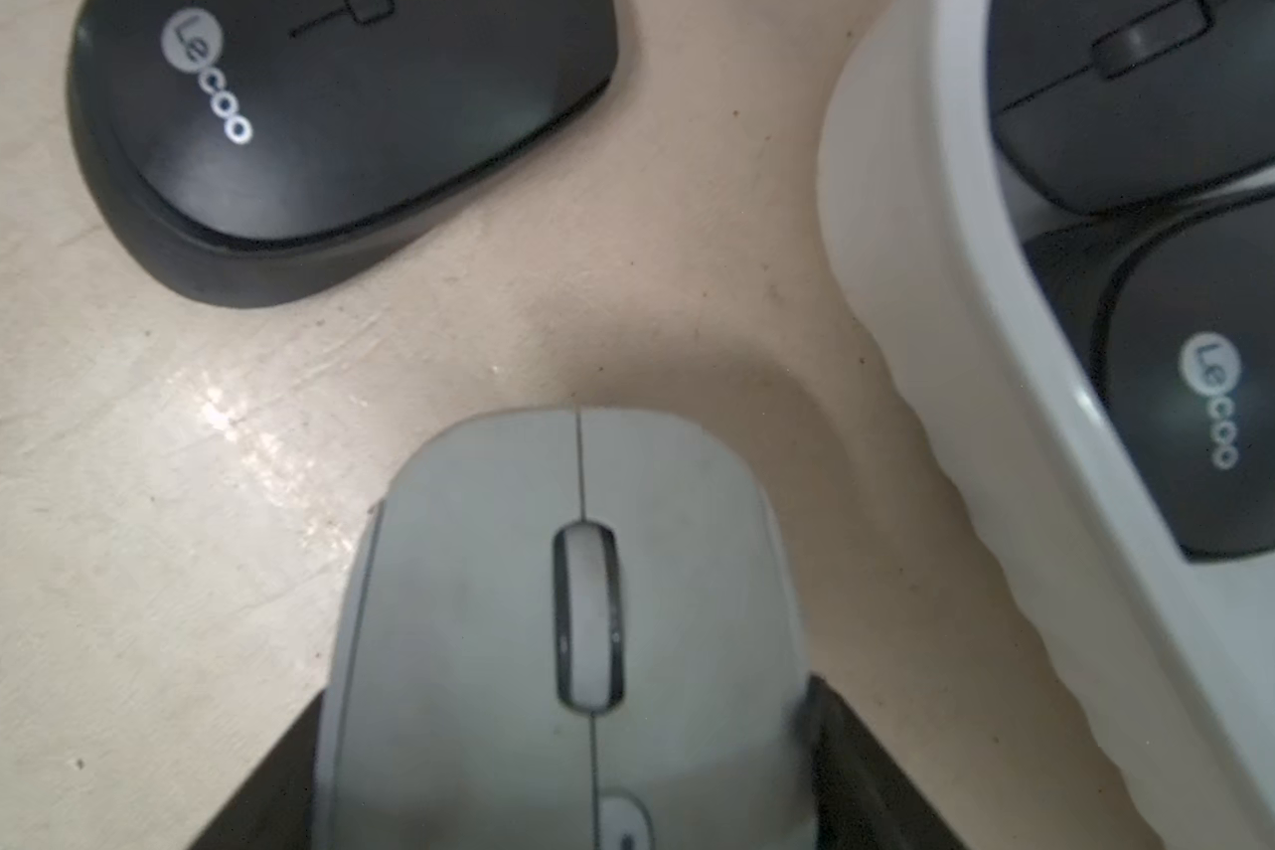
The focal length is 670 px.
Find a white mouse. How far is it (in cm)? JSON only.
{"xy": [565, 793], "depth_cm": 7.5}
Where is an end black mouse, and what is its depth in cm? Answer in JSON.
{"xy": [334, 44], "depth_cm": 10.5}
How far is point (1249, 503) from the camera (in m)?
0.113
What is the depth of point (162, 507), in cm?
13.4
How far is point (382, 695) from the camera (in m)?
0.076
